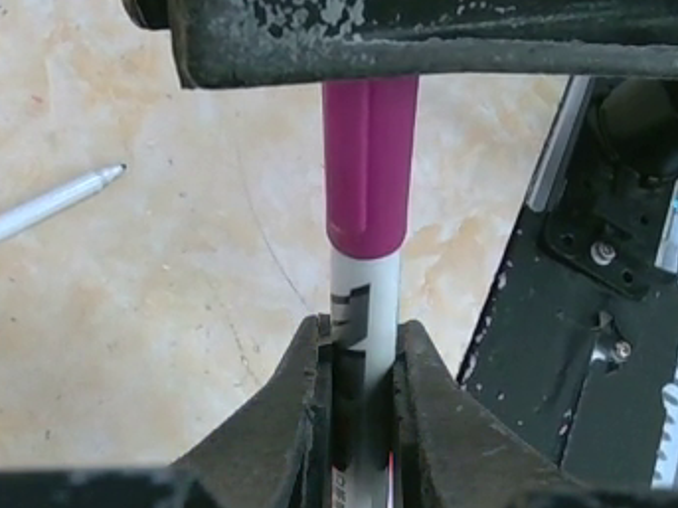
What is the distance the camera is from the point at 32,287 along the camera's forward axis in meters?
0.320

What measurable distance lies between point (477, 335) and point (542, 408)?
49 millimetres

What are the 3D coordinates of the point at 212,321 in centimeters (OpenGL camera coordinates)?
(-5.5, -2.9, -34.2)

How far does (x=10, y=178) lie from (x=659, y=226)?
342 millimetres

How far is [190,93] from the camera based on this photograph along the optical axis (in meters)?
0.373

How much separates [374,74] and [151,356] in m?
0.273

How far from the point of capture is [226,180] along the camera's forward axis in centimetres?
36.5

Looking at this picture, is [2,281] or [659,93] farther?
[659,93]

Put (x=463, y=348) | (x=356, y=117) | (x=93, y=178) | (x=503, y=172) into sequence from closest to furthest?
(x=356, y=117), (x=93, y=178), (x=463, y=348), (x=503, y=172)

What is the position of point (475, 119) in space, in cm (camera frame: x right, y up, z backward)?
(7.6, 7.5, -42.9)

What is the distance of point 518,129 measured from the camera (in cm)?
43.7

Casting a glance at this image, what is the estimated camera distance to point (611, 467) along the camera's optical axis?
38.3 centimetres

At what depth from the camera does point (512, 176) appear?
426 millimetres

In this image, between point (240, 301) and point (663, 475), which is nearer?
point (240, 301)

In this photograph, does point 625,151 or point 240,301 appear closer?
point 240,301

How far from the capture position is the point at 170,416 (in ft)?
1.061

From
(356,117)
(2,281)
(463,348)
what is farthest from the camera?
(463,348)

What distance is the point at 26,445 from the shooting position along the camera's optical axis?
0.989 feet

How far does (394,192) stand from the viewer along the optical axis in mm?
101

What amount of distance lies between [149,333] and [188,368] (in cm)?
2.3

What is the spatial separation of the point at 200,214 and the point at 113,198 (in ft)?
0.127

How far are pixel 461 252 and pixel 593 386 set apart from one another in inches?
3.83

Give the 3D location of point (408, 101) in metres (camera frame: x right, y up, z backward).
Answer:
(0.008, 0.018, -0.091)
